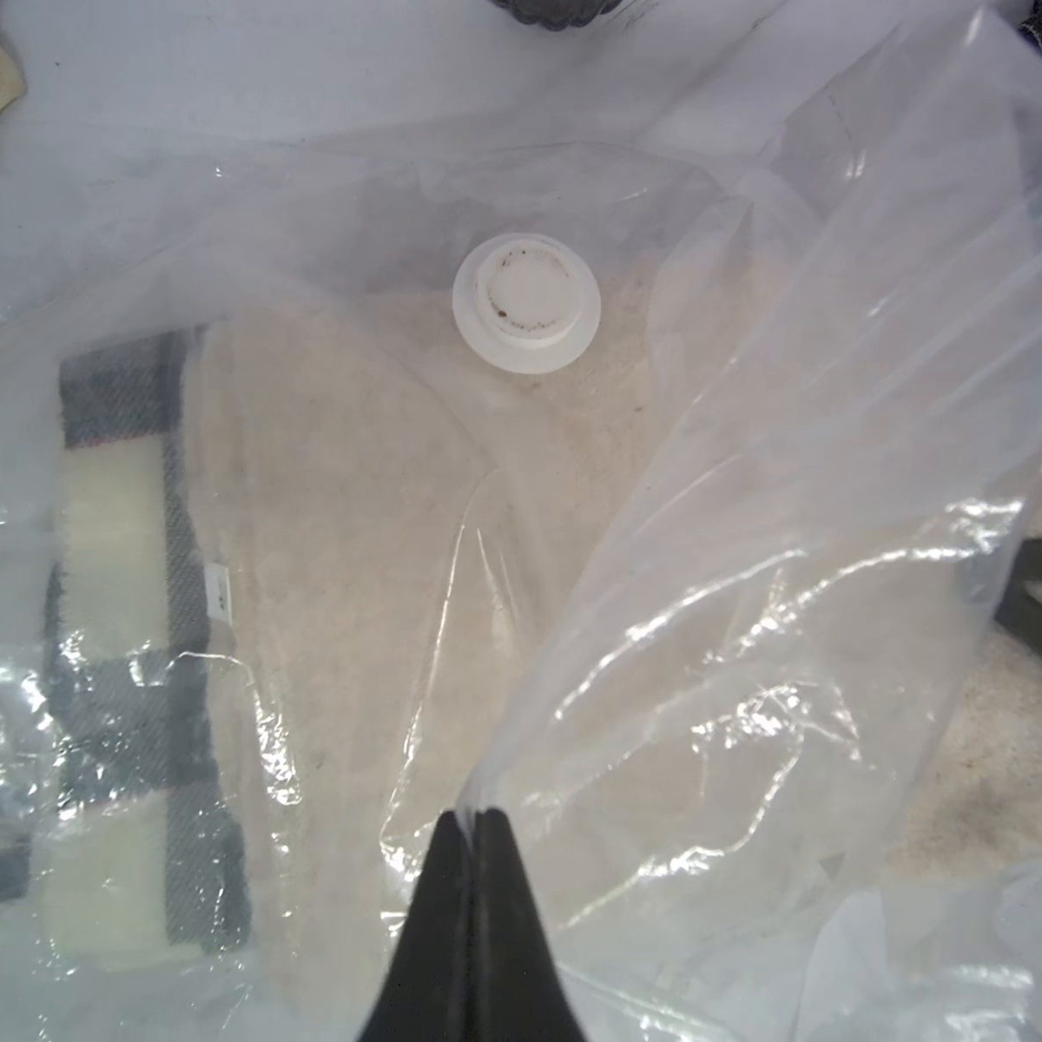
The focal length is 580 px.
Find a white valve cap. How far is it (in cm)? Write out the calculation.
Location: (528, 294)
Endpoints: (452, 304), (600, 304)
Size in pixels = 600 - 452 = 148 px
Actual size ~ 6.5 cm
Depth = focal length * actual size / size in pixels = 580 * 6.5 / 148 = 25.5 cm
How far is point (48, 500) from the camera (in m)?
0.266
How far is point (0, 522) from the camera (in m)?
0.264
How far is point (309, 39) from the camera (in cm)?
31.1
